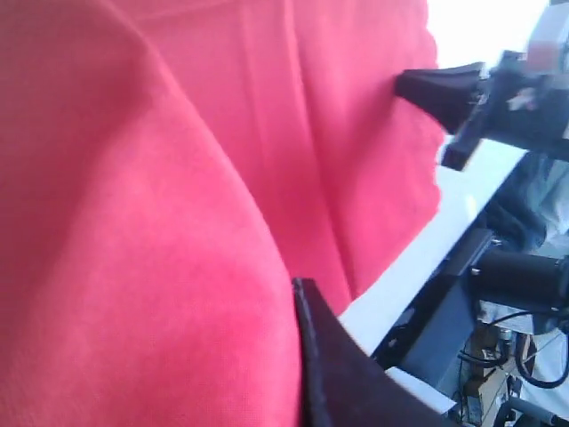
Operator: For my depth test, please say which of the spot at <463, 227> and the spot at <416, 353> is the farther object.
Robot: spot at <463, 227>
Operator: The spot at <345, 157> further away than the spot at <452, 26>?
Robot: No
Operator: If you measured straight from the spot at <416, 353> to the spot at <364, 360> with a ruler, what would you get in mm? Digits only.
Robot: 475
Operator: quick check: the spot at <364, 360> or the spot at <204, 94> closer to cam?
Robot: spot at <364, 360>
